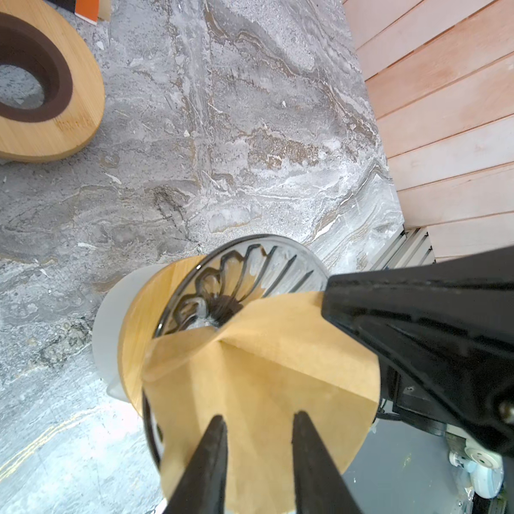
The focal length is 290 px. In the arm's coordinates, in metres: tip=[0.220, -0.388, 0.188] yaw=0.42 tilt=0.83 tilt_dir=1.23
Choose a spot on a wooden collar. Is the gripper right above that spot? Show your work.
Wooden collar: at (141, 329)
Going straight down, the gripper lands at: (125, 350)
Error right in the picture ≈ -0.015 m (measured in the arm's xy plane; from this camera angle, the point appears right of the landing spot)
Error up in the picture ≈ 0.025 m
Picture right, in the arm's axes = (cos(yaw), sin(yaw)) = (cos(0.42), sin(0.42)) = (0.913, 0.408)
Picture up, in the arm's axes = (-sin(yaw), cos(yaw)) = (-0.408, 0.913)
Move = error right × picture right + error up × picture up = -0.015 × (0.913, 0.408) + 0.025 × (-0.408, 0.913) = (-0.024, 0.017) m
Target = tip + move = (0.220, -0.388) + (-0.024, 0.017) = (0.196, -0.371) m
Length of the move = √((-0.024)² + 0.017²) = 0.029 m
Lined up (within 0.02 m)? 0.029 ≥ 0.02, so no
